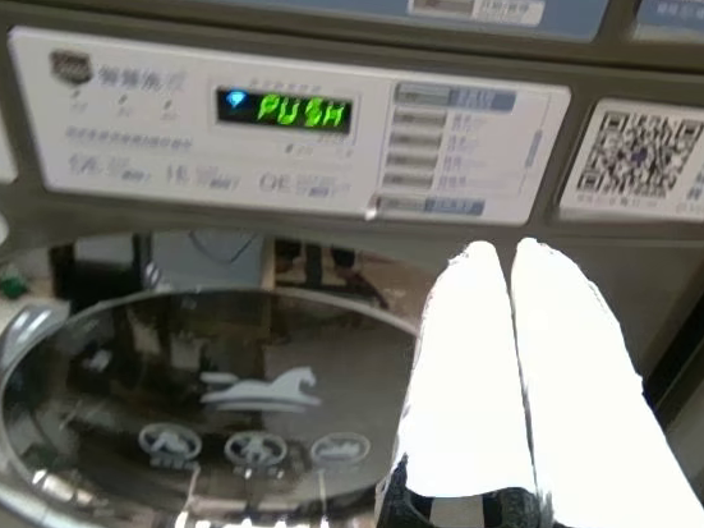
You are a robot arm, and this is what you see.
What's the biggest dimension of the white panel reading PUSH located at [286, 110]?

27.6 centimeters

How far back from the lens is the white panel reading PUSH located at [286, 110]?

43.6 centimeters

